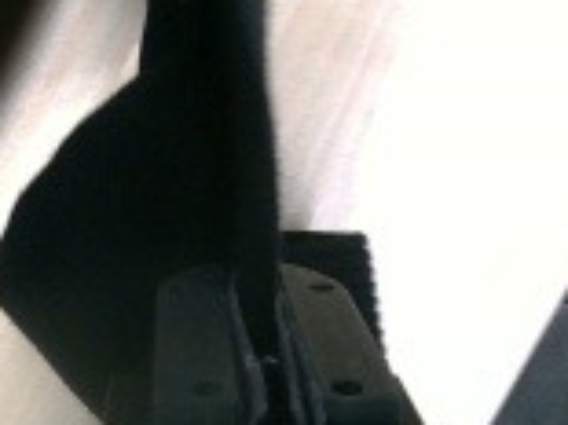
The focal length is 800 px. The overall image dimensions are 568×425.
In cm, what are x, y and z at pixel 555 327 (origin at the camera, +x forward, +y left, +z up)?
(39.5, -12.6, -5.6)

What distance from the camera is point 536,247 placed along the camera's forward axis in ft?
0.761

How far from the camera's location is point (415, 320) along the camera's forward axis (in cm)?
22.3

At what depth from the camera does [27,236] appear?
0.181 meters

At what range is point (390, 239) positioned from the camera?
21.7cm

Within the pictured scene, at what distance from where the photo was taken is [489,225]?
0.742 ft

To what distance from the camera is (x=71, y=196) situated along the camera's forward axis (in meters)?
0.177

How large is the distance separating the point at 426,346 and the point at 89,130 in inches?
4.34

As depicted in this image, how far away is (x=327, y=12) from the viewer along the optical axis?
20.3 cm

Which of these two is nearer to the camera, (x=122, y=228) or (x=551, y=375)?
(x=122, y=228)

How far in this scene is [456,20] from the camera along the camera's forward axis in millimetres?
215

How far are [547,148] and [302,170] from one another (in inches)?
2.75

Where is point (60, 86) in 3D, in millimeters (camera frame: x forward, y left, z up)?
(183, 52, 29)

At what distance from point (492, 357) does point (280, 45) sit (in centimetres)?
10.6

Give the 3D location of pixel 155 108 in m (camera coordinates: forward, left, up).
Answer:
(0.172, 0.028, 0.022)

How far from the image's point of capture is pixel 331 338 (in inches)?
3.71

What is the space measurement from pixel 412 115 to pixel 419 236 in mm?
32

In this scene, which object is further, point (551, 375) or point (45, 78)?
point (551, 375)
